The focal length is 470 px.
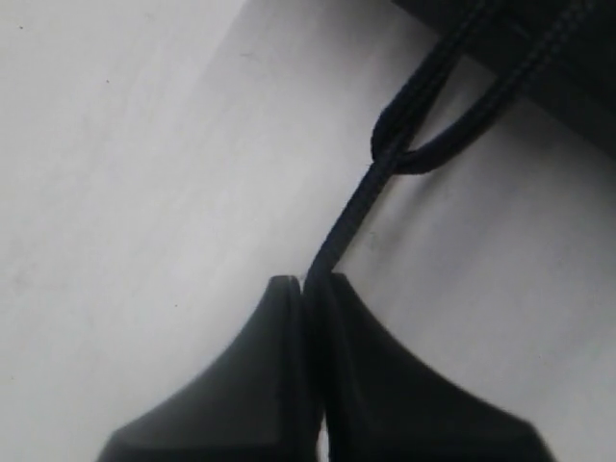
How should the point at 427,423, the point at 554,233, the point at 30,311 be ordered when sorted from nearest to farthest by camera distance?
the point at 427,423 → the point at 554,233 → the point at 30,311

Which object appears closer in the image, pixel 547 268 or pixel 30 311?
pixel 547 268

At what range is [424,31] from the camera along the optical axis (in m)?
0.21

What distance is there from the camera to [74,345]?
23.8 cm

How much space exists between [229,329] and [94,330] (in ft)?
0.23

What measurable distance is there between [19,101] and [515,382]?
0.27 meters

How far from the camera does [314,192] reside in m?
0.22

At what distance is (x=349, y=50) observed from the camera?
0.22 meters

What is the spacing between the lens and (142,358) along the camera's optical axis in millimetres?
232

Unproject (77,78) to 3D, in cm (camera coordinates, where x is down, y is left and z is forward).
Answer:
(-6.5, 11.4, 23.8)

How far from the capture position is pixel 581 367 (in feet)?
0.67

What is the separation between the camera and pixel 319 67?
221 millimetres

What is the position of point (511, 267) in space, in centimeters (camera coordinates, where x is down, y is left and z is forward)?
(2.5, -9.0, 20.8)

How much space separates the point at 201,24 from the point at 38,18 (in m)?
0.09

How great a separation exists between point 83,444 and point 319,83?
211 mm

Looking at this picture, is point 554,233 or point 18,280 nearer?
point 554,233

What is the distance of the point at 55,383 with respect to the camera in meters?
0.24
